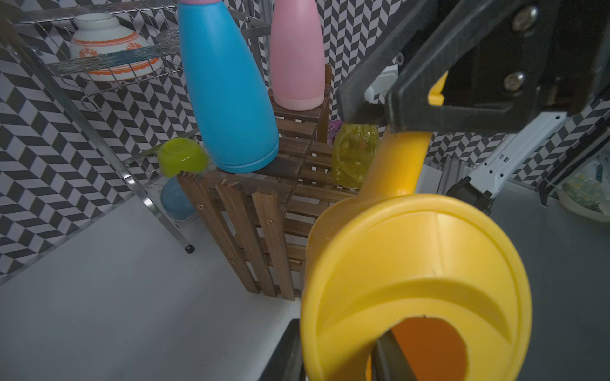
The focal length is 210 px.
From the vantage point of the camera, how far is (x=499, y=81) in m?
0.10

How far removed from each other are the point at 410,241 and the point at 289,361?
5.4 cm

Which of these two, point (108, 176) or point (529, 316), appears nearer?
point (529, 316)

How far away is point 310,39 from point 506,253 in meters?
0.30

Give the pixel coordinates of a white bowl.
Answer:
(109,46)

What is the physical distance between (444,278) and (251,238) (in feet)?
0.77

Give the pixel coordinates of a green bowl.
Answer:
(181,156)

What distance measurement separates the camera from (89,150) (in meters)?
0.47

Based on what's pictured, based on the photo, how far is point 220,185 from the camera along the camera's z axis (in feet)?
0.67

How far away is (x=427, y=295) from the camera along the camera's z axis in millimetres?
75

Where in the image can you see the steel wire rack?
(98, 63)

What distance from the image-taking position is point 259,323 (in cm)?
39.5

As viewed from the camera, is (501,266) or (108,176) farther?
(108,176)

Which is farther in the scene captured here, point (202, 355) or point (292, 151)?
point (202, 355)

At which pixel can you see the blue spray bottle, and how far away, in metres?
[227, 98], 0.196 metres

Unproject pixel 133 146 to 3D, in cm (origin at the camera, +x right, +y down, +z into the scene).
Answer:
(-47.2, -13.0, 53.9)

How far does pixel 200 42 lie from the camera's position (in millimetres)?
174

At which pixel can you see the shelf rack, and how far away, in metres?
[261,211], 0.220 metres

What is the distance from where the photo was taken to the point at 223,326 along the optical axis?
1.277ft

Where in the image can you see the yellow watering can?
[412, 264]

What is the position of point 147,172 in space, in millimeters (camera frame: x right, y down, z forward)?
(-475, -75, 584)

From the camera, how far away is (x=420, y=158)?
0.306 feet

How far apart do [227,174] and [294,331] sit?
0.19 meters
